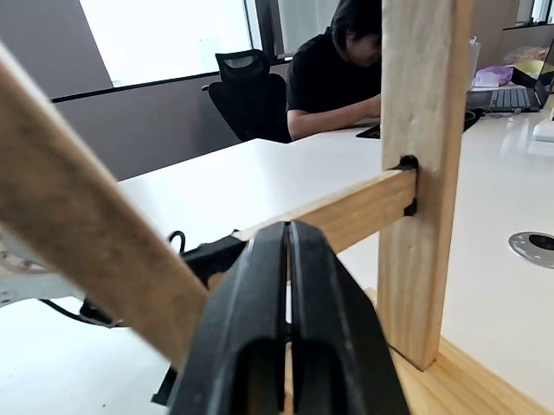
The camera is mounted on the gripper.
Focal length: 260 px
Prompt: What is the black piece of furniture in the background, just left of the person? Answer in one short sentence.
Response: It is an office chair.

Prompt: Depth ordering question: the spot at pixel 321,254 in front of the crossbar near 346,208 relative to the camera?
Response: yes

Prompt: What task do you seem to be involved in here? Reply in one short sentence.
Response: I seem to be helping put together a wooden frame on a table.

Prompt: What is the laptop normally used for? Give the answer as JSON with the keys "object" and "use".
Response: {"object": "laptop", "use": "computing tasks such as typing, browsing and running programs"}

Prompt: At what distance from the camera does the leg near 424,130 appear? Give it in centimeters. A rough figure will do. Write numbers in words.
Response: twelve centimetres

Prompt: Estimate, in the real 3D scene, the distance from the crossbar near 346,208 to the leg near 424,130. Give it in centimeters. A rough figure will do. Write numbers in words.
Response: five centimetres

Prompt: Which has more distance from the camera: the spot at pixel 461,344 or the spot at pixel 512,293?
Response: the spot at pixel 512,293

